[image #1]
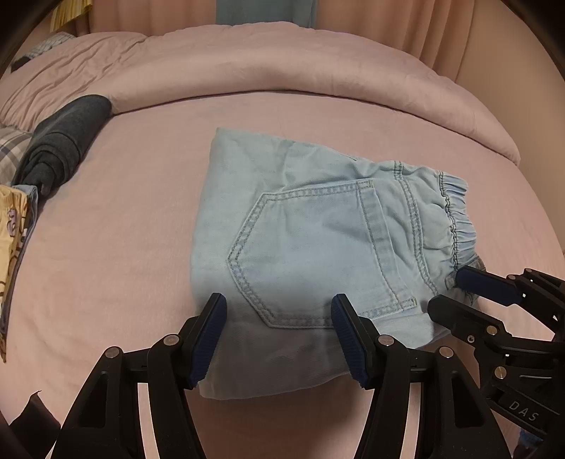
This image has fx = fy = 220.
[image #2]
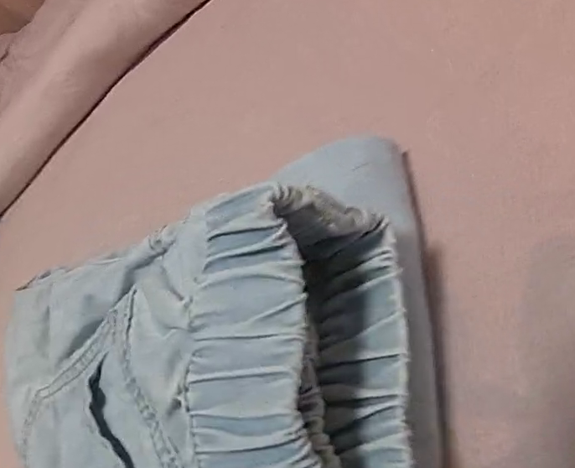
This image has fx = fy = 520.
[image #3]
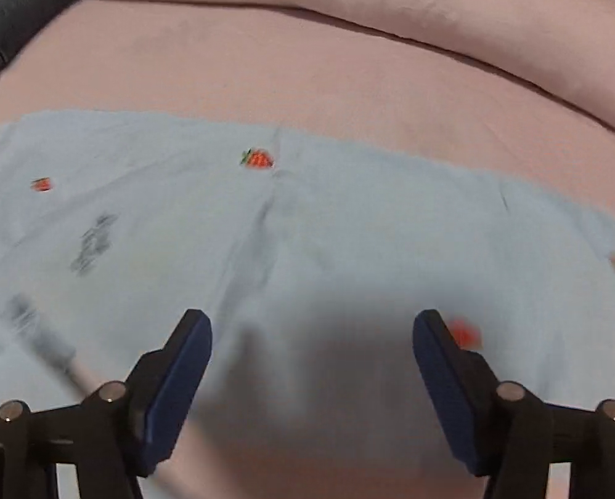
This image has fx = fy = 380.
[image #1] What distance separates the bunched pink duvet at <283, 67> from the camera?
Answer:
27.1 centimetres
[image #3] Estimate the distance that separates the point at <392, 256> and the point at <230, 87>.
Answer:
15.3 centimetres
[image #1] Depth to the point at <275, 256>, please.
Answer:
12.9 centimetres
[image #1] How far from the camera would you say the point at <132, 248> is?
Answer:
14.6 centimetres
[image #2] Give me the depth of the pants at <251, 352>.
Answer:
11.3 centimetres
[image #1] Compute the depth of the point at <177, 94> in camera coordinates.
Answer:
27.9 centimetres
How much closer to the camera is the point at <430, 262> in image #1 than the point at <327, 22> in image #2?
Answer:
14.3 centimetres
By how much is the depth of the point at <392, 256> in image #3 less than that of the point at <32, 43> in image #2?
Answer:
79.4 centimetres
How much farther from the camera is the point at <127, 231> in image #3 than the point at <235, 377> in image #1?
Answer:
9.3 centimetres
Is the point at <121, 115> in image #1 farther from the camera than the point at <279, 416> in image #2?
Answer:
yes
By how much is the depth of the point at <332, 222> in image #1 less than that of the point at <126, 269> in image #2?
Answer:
4.0 centimetres
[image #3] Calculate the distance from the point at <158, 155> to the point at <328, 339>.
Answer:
14.1 centimetres
